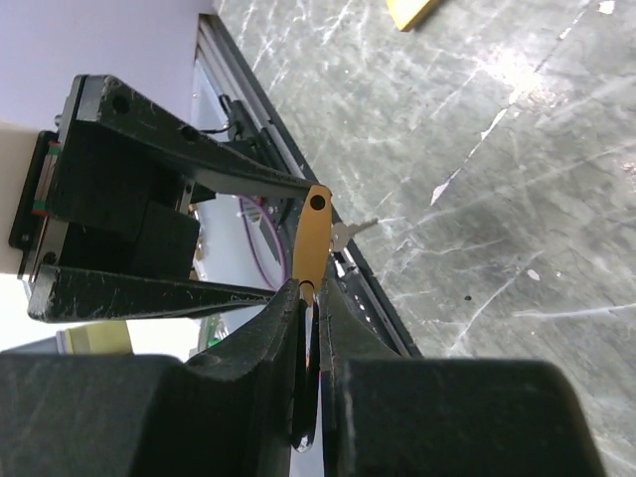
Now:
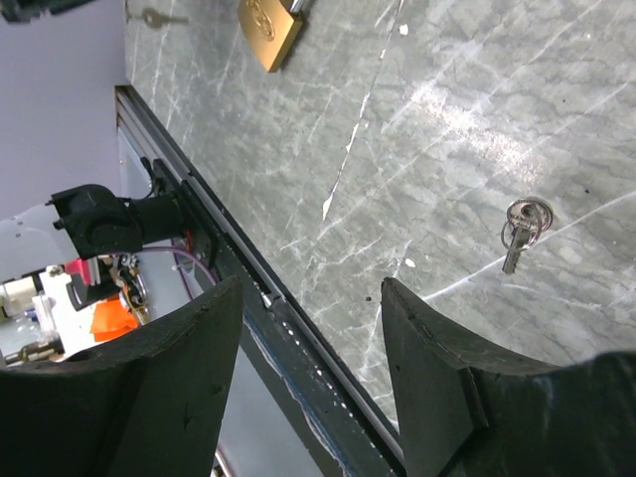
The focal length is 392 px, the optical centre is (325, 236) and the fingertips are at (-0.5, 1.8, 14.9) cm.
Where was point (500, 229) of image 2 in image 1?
out of view
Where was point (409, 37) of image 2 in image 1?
[613, 17]
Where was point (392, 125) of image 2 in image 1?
[553, 121]
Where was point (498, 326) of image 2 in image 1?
[634, 368]
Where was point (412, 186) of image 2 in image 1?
[562, 194]
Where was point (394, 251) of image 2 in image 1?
[515, 258]
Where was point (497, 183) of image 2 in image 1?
out of view
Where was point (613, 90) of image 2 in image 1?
out of view
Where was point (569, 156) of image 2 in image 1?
out of view
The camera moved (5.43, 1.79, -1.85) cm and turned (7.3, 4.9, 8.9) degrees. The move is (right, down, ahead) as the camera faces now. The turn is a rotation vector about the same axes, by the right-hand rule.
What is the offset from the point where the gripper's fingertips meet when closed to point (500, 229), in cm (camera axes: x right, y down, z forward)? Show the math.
Same point in image 1: out of view, so can't triangulate
Depth by eye ≈ 20.8 cm
Right of the camera = (x - centre x) · depth / focal length = (500 - 325) · 20.8 / 392 = 9.3 cm
Down from the camera = (y - centre y) · depth / focal length = (229 - 236) · 20.8 / 392 = -0.4 cm
From the fingertips = (right, down, depth) - fingertips = (9.3, -0.4, 20.8) - (-0.5, 1.8, 14.9) = (9.8, -2.2, 5.9) cm
Would the fingertips close on that exact spot? no
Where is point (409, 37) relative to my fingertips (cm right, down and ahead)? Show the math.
Same point in image 1: (613, 17)
Lens distortion: small
Corrected for the turn = (613, 17) rotated by (-7.3, -4.9, -8.9) degrees = (520, 53)
Disparity in x = 520 - 409 = 111 px
Pixels from centre = 520 - 325 = 195 px
Depth = (focal length · move right - pixels from centre · move ahead) / disparity = (392 · 5.43 - 195 · (-1.85)) / 111 = (2128.56 - (-360.75)) / 111 = 2489.31 / 111 = 22.4 cm
Right of the camera ≈ 4.9 cm
Down from the camera ≈ -11.5 cm
From the fingertips = (right, down, depth) - fingertips = (4.9, -11.5, 22.4) - (-0.5, 1.8, 14.9) = (5.4, -13.3, 7.5) cm
Would the fingertips close on that exact spot? no
